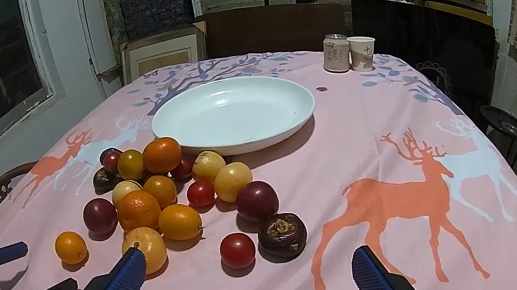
Input: Which would survive longer if the image were gradually cropped from the left: the paper cup or the red tomato at (x=238, y=247)?
Output: the paper cup
Input: If air were blown at the paper cup from the photo's middle outward, which way would the paper cup be pushed, left or right?
Output: right
Input: If an ultrasonic sensor beside the lens pinged both, which echo would return last: the paper cup or the red tomato at (x=238, y=247)?
Output: the paper cup
Input: Under the convention that brightness falls off with distance from the lens in a depth image, which object shows up more dimly, the paper cup or the red tomato at (x=238, y=247)?
Output: the paper cup
